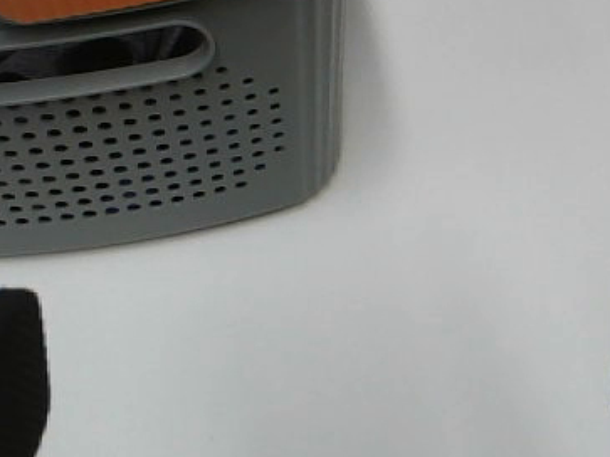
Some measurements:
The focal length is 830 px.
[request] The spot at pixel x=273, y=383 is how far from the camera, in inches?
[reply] 15.4 inches
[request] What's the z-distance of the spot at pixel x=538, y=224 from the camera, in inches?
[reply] 17.0 inches
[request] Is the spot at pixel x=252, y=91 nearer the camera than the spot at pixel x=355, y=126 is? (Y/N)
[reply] Y
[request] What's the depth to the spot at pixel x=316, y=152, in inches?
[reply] 16.2 inches
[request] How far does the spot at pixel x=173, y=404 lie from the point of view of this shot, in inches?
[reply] 15.3 inches
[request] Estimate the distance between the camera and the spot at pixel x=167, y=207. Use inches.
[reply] 16.1 inches
